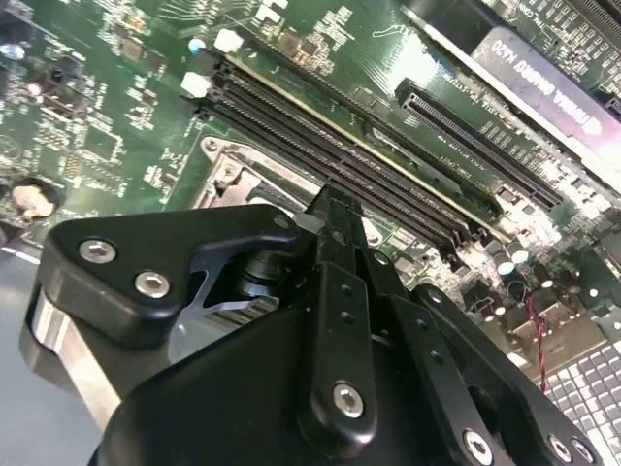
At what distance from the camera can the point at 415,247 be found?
208 mm

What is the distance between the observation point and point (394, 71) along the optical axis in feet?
0.509

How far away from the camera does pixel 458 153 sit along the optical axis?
0.175m

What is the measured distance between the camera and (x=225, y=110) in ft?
0.541

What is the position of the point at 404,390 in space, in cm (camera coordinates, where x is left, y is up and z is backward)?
(-2.0, -3.4, -8.1)

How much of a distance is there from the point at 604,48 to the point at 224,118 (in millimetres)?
153

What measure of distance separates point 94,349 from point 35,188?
16.8 centimetres

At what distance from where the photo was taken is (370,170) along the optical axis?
7.07 inches

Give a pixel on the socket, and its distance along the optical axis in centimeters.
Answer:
(228, 170), 18.1 centimeters

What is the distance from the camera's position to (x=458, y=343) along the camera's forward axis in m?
0.107

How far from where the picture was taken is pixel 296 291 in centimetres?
11.0

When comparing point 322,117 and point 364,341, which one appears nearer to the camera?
point 364,341

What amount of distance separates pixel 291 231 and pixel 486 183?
0.380 feet

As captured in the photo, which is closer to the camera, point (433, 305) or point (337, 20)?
point (433, 305)

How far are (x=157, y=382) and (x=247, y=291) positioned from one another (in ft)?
0.169

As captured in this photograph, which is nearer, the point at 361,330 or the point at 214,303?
the point at 361,330

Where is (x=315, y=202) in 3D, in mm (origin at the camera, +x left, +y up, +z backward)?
(-3, 12, -161)

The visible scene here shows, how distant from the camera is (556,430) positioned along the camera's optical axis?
0.279 feet
